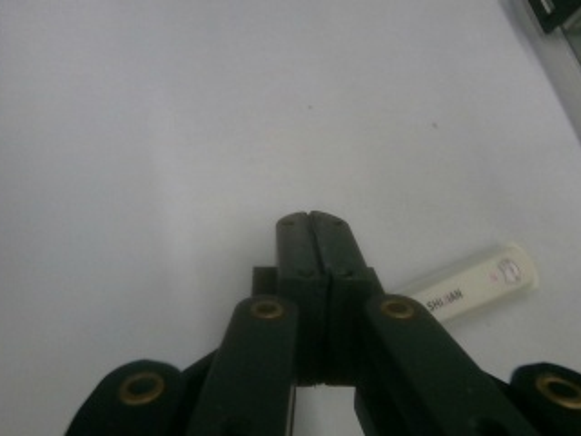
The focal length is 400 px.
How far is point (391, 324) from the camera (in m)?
0.063
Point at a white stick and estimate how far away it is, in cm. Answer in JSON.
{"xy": [482, 280], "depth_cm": 11.7}
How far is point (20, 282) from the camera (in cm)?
10.4
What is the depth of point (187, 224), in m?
0.114
